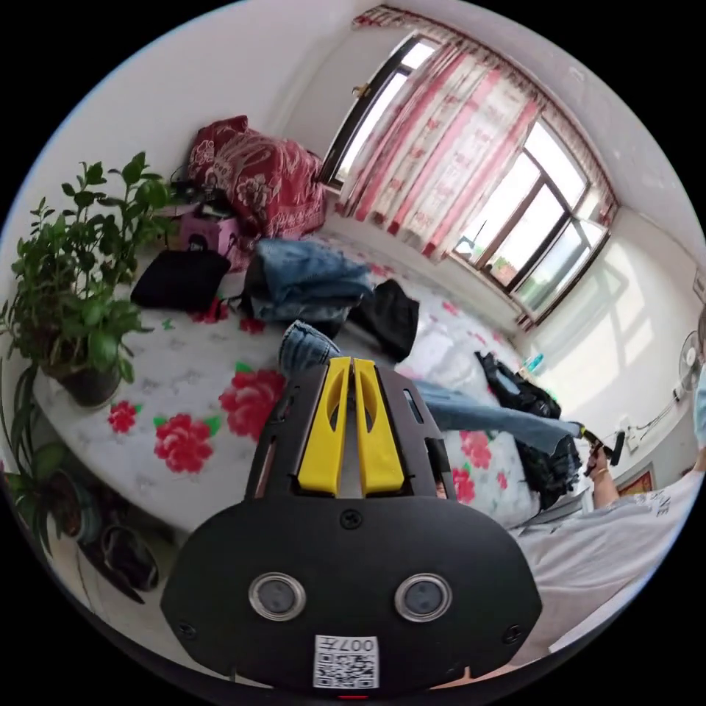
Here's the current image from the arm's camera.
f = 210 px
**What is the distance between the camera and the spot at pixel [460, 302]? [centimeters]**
204.5 centimeters.

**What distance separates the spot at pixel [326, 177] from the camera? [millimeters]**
1328 millimeters.

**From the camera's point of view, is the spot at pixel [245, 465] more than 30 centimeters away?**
Yep.

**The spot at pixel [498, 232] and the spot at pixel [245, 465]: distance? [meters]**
2.748 meters.

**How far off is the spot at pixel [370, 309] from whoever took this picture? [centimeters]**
77.6 centimeters.

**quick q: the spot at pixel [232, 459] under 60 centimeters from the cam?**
Yep.

